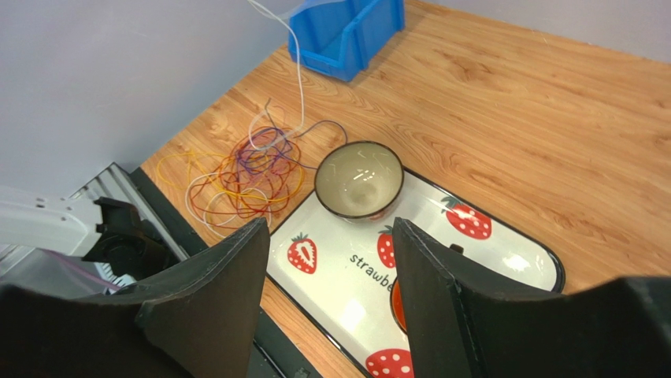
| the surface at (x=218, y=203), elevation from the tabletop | 0.00 metres. |
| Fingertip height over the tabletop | 0.34 metres. |
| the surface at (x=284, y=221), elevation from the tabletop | 0.02 metres. |
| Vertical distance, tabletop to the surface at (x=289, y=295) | 0.02 metres. |
